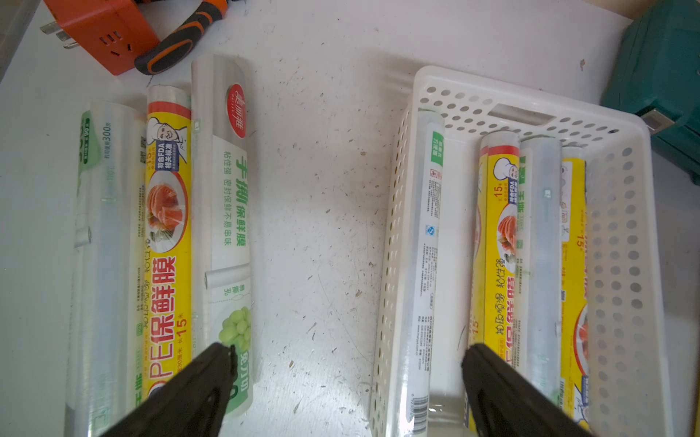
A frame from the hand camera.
Question: which is deeper point (244, 144) or point (350, 55)
A) point (350, 55) B) point (244, 144)
Answer: A

Question: Camera distance of point (569, 44)?
A) 14.1 inches B) 9.1 inches
Answer: A

Question: Now find how far point (186, 195) is from point (244, 144).
A) 4.3 inches B) 2.7 inches C) 6.7 inches
Answer: B

Question: Where along the depth axis is point (415, 91), counting from the camera?
A) 8.5 inches B) 18.7 inches C) 12.6 inches D) 27.6 inches
Answer: A

Question: Report the point-to-point distance between point (569, 44) and point (350, 55).
A) 18.3 inches B) 13.0 inches
Answer: B

Question: From where this photo was taken, how far away is point (546, 311)?
A) 4.7 inches B) 9.8 inches C) 20.1 inches
Answer: B

Question: Point (186, 195) or point (516, 207): which one is nearer the camera?
A) point (516, 207) B) point (186, 195)
Answer: B

